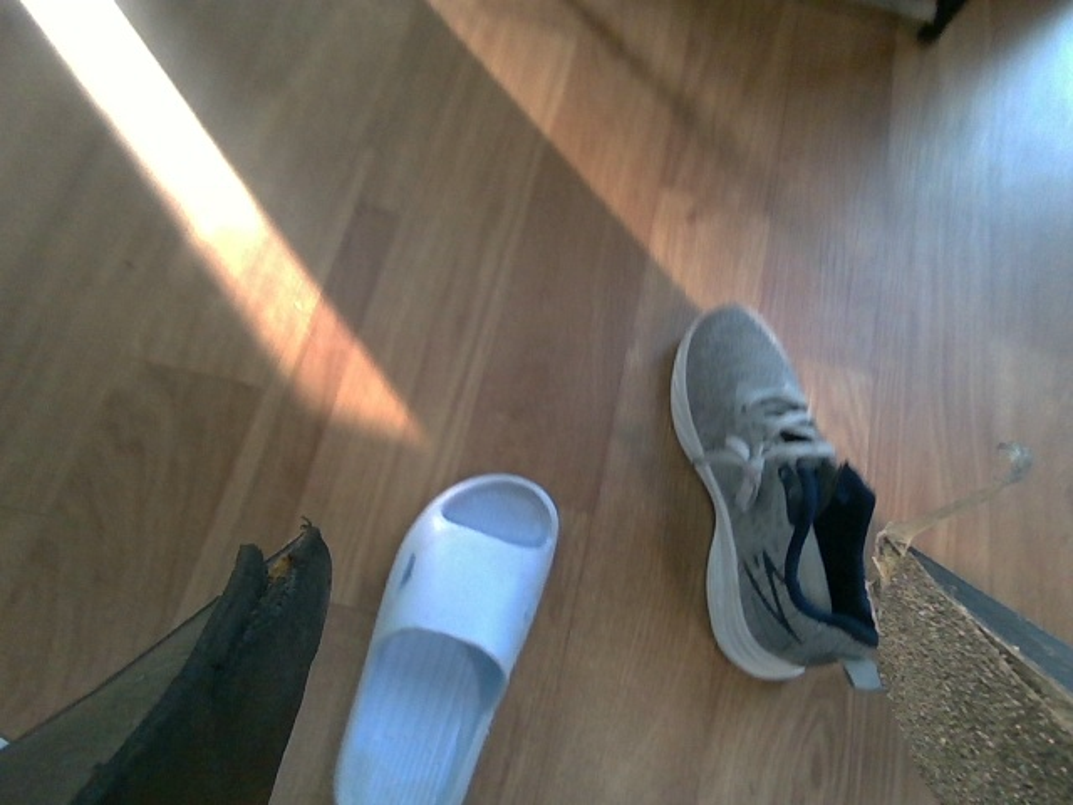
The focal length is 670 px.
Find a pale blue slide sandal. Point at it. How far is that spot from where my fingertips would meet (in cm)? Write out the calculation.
Where the fingertips would meet: at (594, 552), depth ~ 10.2 cm
Pale blue slide sandal: at (440, 638), depth ~ 44.6 cm
Forward = object depth - fingertip depth = 44.6 - 10.2 = 34.4 cm
Right of the fingertips ~ -7.3 cm
Down from the fingertips ~ 13.0 cm
Total distance = sqrt(forward**2 + right**2 + down**2) = sqrt(34.4**2 + (-7.3)**2 + 13.0**2) = 37.5 cm
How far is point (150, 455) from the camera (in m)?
0.50
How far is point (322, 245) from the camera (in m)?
0.56
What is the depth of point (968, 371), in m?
0.57
